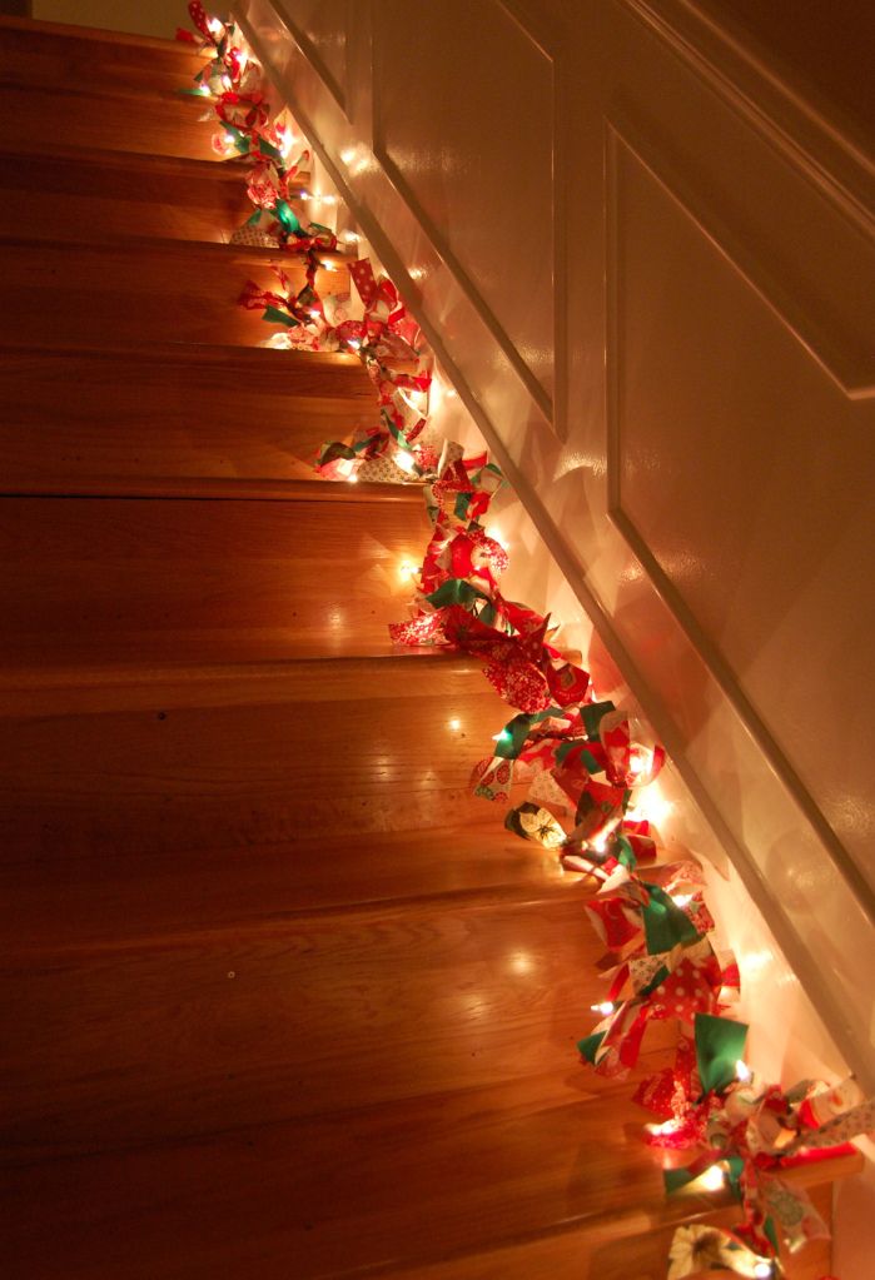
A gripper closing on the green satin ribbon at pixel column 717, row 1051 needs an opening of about 0.04 m.
